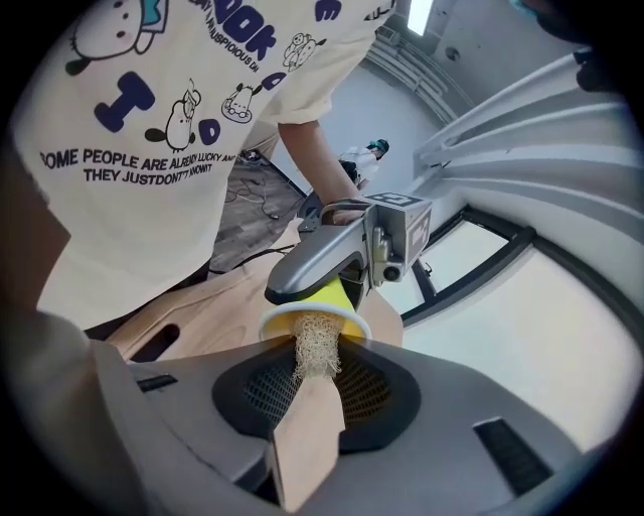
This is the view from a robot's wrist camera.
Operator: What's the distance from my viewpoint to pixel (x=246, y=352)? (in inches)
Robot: I'd say 2.7 inches.
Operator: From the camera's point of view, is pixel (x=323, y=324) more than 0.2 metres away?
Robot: No.
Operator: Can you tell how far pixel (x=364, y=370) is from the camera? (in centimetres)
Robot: I'd say 6.9 centimetres.
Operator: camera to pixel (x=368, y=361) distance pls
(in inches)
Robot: 2.7 inches.
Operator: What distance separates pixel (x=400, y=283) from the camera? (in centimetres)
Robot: Roughly 145.4 centimetres from the viewpoint.
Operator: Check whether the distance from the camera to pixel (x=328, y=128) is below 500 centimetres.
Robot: Yes.
